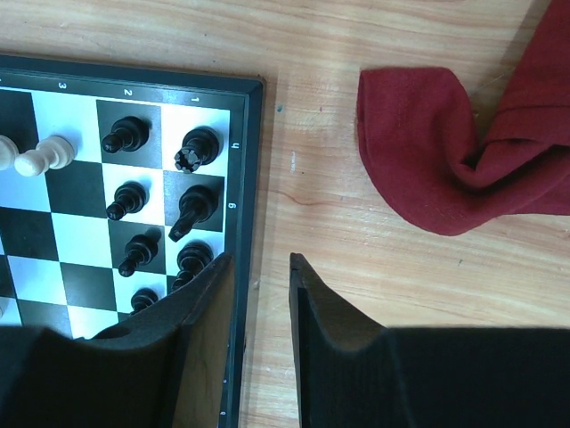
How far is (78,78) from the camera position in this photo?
0.571 feet

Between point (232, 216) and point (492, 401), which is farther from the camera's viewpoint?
point (232, 216)

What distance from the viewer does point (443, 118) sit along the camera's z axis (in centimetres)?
17.9

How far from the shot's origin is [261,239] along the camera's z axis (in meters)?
0.224

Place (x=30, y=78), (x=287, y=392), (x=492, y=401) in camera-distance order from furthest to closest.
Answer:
(x=287, y=392) > (x=30, y=78) > (x=492, y=401)

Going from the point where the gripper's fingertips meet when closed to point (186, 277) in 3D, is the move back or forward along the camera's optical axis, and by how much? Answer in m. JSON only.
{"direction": "forward", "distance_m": 0.039}

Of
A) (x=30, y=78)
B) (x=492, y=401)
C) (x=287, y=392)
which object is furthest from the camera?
(x=287, y=392)

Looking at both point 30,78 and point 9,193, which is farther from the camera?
point 9,193

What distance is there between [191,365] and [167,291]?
0.158m

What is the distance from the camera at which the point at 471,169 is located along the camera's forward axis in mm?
157

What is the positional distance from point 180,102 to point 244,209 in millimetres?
61

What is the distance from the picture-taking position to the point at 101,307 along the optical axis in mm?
230

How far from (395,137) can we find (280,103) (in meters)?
0.059

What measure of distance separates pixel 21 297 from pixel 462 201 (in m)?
0.253

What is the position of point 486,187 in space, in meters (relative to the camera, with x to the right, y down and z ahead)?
(0.086, -0.011, 0.165)

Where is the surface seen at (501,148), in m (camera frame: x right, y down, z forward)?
(0.086, -0.026, 0.153)

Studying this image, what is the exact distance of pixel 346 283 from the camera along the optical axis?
235mm

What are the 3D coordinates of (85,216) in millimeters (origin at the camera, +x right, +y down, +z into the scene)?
(-108, 1, 204)

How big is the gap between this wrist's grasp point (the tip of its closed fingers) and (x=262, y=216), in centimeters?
7.1

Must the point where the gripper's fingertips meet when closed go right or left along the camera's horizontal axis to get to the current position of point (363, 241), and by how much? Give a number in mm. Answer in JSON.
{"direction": "right", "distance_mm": 55}

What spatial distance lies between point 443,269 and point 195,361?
0.187 m

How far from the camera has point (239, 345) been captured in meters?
0.240

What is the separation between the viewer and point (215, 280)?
4.32 inches

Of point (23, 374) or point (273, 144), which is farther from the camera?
point (273, 144)

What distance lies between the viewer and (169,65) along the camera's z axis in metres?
0.185

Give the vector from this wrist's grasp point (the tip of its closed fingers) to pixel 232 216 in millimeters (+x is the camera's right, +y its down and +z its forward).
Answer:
(-18, -18, 51)

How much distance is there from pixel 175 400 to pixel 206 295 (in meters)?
0.036
